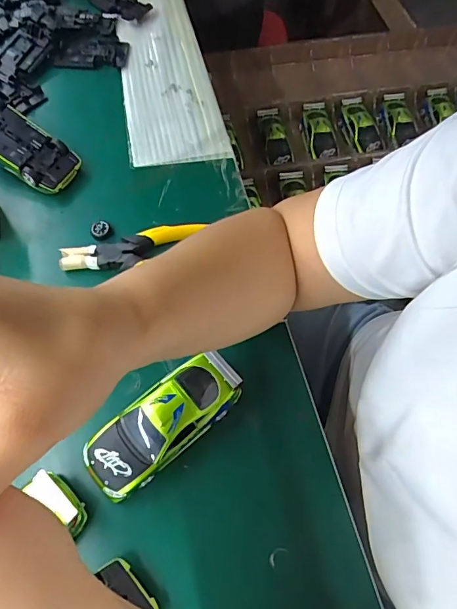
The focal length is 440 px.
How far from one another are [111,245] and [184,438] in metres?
0.194

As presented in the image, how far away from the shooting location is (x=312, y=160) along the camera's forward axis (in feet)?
2.375

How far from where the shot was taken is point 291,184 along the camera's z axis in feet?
2.376

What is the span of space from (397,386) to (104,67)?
0.480 metres

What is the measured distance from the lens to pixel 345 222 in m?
0.291

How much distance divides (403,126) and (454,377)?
0.640 meters

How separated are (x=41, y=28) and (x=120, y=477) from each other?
51.3 centimetres

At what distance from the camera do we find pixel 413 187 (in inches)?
9.97

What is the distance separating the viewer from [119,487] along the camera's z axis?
0.321 m

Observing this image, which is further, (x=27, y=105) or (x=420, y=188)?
(x=27, y=105)

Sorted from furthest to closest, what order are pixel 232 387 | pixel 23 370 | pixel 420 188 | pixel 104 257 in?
pixel 104 257, pixel 232 387, pixel 420 188, pixel 23 370

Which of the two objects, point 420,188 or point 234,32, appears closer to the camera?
point 420,188

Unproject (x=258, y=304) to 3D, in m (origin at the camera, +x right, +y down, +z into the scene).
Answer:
(0.020, 0.000, 0.292)

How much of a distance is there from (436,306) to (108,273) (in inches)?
11.35

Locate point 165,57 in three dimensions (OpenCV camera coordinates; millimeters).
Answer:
(-77, -300, 533)

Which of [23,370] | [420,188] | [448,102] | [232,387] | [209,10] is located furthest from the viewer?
[209,10]

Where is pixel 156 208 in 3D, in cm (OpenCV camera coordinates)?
(-7.4, -9.9, 45.3)

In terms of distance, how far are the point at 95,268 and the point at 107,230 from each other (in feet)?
0.144

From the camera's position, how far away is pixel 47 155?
444 mm

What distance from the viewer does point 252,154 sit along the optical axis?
2.438 ft

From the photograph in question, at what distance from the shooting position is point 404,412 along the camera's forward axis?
0.980 feet

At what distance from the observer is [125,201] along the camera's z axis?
18.00 inches

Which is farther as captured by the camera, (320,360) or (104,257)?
(320,360)
